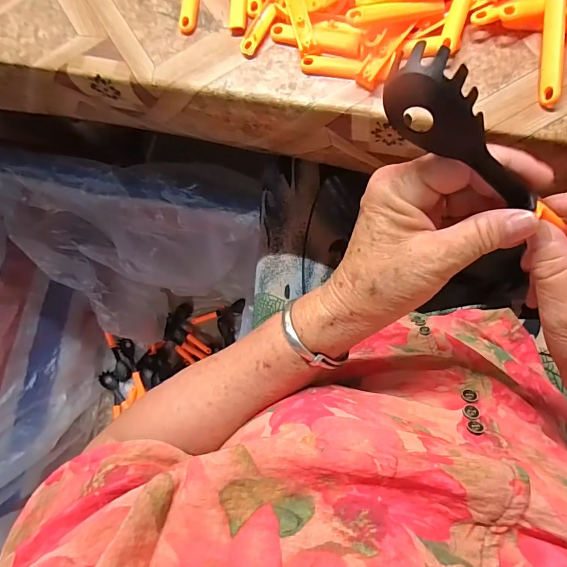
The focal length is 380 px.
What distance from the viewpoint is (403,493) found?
176mm

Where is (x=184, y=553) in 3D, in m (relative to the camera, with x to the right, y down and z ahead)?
(-0.042, 0.119, 0.166)

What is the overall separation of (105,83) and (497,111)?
0.34m

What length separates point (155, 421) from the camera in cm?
26.4

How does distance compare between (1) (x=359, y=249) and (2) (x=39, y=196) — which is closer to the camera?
(1) (x=359, y=249)

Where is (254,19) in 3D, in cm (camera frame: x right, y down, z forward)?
(-2.0, -21.7, 34.7)

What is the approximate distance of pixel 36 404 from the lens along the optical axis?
0.95 metres

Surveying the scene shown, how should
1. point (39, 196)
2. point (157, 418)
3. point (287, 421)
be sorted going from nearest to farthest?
point (287, 421) < point (157, 418) < point (39, 196)

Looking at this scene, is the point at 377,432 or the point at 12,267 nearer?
the point at 377,432

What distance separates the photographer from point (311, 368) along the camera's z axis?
0.785 ft

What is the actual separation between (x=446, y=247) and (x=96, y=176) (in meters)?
0.69

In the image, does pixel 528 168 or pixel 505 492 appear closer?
pixel 505 492

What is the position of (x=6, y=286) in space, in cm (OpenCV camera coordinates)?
(-54.6, 1.4, 86.5)

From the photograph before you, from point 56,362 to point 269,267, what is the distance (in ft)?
2.45

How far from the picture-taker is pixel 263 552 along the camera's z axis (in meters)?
0.16

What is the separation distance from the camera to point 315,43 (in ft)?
1.06

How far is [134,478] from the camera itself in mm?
210

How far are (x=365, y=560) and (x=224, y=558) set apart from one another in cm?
6.2

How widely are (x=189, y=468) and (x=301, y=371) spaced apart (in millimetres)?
83

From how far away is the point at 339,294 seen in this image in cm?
21.8

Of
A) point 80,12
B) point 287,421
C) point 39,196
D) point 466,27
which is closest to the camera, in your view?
point 287,421

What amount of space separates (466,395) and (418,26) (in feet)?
0.93

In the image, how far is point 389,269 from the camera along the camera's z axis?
20.0cm
